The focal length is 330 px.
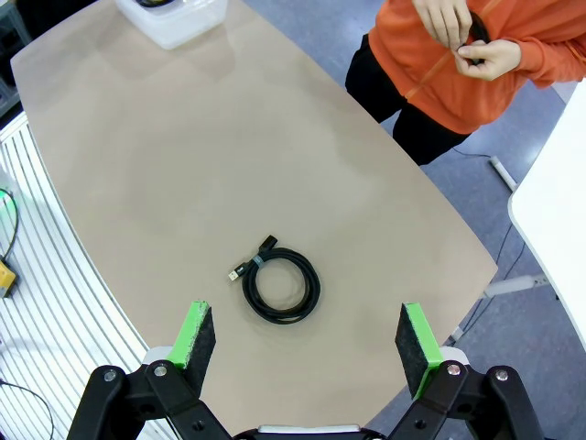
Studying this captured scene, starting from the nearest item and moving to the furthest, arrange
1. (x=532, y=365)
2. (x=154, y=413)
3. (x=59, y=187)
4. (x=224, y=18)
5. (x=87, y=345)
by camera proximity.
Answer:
(x=154, y=413), (x=59, y=187), (x=87, y=345), (x=224, y=18), (x=532, y=365)

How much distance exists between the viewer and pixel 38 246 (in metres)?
0.615

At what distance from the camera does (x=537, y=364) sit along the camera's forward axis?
4.857 feet

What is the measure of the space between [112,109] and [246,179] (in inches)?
12.92

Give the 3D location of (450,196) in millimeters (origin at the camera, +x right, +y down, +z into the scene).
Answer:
(859, -164, 1686)

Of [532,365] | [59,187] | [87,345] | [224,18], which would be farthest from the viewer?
[532,365]

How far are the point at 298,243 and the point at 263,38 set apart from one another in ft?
1.595

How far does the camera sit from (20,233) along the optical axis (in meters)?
0.614

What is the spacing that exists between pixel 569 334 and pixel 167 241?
2.388m

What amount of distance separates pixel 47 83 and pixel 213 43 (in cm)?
41.9

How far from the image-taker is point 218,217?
0.551m

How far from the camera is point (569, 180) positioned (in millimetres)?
739

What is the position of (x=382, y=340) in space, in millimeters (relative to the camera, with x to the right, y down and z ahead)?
(150, 195, 532)

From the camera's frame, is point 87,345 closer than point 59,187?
No

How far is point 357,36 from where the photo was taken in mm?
1957

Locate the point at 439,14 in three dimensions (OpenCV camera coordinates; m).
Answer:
(0.240, -0.351, 0.433)

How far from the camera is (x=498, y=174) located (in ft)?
5.902

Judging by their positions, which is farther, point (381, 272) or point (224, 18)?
point (224, 18)

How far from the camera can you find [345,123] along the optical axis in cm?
64.1

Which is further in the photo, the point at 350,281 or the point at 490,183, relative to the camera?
the point at 490,183

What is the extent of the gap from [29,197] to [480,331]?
1.942 meters

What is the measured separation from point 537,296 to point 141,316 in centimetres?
207.0

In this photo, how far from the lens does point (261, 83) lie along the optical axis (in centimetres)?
64.0
